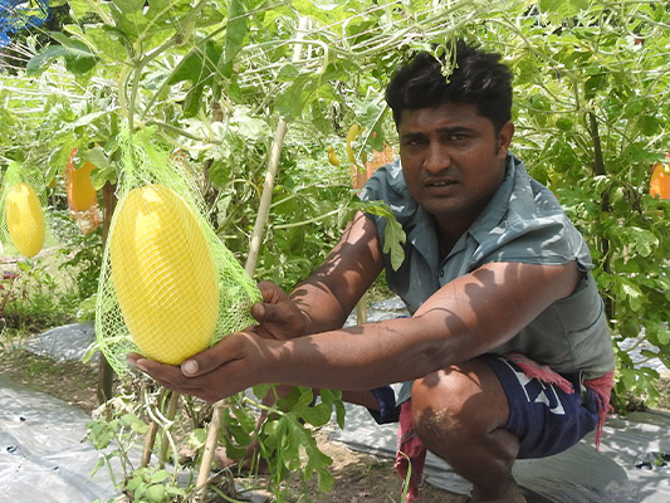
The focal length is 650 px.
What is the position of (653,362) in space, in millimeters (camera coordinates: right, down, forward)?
(2031, 711, 4087)

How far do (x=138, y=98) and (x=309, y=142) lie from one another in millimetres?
2364

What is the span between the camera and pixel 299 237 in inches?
86.6

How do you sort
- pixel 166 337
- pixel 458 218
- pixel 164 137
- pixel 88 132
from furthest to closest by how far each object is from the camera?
pixel 458 218 > pixel 88 132 > pixel 164 137 > pixel 166 337

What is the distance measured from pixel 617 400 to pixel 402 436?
1360 millimetres

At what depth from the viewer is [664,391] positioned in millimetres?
3631

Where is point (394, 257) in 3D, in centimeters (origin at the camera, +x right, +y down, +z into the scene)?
(15, 1, 168)

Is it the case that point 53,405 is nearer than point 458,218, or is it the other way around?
point 458,218

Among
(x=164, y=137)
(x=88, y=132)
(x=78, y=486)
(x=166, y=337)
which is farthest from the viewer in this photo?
(x=78, y=486)

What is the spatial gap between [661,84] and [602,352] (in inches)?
51.5

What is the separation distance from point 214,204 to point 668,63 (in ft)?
5.40

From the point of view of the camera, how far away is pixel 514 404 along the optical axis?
188 centimetres

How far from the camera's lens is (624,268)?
265 centimetres

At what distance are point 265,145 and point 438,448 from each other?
1003mm

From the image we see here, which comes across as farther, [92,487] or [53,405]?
[53,405]

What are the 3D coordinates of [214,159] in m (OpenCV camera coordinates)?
(-0.31, -0.24, 1.71)

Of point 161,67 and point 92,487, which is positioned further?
point 92,487

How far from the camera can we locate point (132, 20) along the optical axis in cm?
105

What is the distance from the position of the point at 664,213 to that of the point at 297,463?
1984mm

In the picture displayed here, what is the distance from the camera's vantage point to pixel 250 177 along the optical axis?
1.95 meters

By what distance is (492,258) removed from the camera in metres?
1.66

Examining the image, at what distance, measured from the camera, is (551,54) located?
8.10 ft

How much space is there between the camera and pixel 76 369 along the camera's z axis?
4.54 metres
